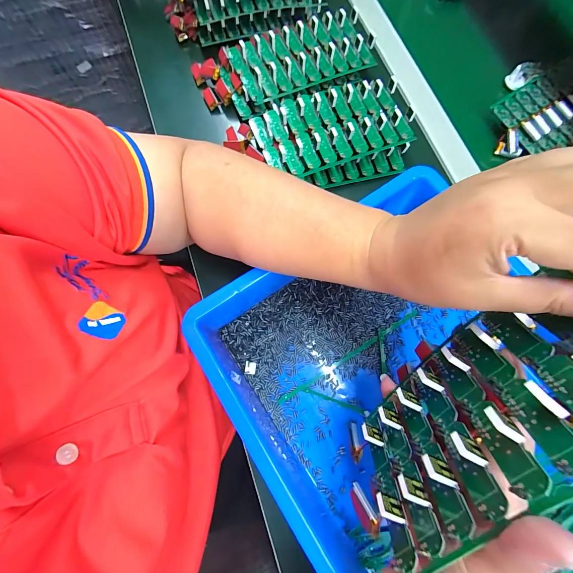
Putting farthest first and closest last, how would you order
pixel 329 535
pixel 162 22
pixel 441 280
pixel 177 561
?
pixel 162 22
pixel 329 535
pixel 177 561
pixel 441 280

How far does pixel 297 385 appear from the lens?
30.9cm

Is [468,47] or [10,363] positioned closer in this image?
[10,363]

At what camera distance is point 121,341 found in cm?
19.3

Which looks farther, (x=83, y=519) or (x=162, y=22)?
(x=162, y=22)

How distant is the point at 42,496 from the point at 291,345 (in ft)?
0.72

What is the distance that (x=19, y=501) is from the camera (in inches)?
5.19

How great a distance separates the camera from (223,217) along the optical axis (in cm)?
23.7

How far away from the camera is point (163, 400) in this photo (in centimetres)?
22.2

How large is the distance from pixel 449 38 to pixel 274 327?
0.63m

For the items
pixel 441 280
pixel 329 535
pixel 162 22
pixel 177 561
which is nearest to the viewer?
pixel 441 280

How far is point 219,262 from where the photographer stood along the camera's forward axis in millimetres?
352

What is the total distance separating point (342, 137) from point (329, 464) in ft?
1.20

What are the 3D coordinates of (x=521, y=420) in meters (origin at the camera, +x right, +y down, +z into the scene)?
(0.117, 0.067, 0.144)

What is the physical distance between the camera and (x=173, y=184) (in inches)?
9.78

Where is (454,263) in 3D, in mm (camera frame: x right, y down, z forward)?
(84, -12, 144)

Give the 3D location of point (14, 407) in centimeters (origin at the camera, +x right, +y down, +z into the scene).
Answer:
(-13.5, 6.0, 14.3)

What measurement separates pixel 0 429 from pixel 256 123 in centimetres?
36.9

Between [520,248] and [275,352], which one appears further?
[275,352]

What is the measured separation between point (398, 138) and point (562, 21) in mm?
555

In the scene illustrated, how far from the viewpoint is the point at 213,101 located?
0.40 m

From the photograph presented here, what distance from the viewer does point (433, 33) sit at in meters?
0.53

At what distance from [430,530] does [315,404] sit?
0.16m
